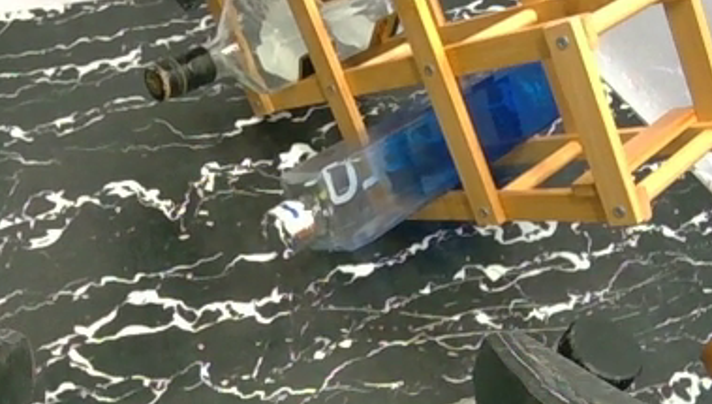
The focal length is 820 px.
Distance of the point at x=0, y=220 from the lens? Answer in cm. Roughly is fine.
approx. 59 cm
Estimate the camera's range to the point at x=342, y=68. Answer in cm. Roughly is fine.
approx. 63 cm
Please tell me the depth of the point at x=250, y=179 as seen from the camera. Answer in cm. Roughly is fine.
approx. 67 cm
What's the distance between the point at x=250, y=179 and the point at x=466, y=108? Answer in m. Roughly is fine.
approx. 0.18 m
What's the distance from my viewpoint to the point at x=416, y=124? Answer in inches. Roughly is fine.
approx. 23 in
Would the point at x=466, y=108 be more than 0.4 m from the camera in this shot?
yes
